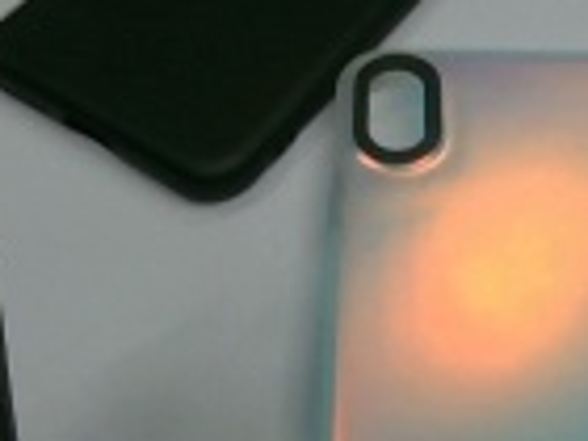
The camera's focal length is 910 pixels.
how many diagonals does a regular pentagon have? a regular pentagon has five diagonals.
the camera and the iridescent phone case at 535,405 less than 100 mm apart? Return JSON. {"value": false}
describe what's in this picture a shiny, see-through-looking phone case with a dark-rimmed camera hole lies on a pale grey surface, next to the corner of a black, phone-like item.
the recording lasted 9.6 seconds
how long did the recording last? it lasted 9.6 seconds.
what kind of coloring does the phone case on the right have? it has a blurry orange and peach glow that fades into greyish blue.
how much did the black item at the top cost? can't tell from the photo
